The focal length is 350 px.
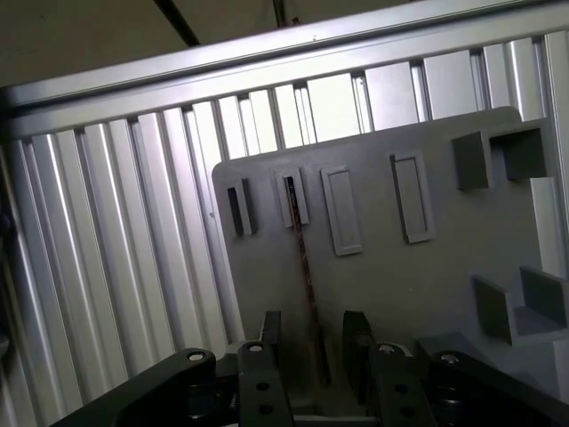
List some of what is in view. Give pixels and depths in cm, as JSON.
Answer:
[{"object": "grey tray", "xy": [400, 285], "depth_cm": 23.7}]

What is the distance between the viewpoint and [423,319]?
0.784ft

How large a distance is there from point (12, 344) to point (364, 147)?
29.6 centimetres

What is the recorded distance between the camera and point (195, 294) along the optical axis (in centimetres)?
25.3

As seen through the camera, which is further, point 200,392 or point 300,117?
point 300,117

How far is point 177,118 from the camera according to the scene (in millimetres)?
244

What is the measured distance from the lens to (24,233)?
256 mm

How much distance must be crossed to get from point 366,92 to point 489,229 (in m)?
0.12

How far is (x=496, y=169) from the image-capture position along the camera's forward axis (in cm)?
22.9

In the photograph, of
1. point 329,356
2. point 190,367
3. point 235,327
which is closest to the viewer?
point 190,367

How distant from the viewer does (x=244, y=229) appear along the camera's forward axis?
0.715 ft

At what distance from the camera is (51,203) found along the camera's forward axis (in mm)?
253

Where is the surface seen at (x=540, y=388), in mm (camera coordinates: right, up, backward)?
(175, -117, -238)

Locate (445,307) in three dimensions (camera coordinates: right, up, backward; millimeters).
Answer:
(109, -61, -237)

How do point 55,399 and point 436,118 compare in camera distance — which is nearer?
point 436,118

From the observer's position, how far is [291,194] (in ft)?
0.74

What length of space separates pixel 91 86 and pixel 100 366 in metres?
0.20

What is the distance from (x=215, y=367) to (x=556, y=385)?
258 mm
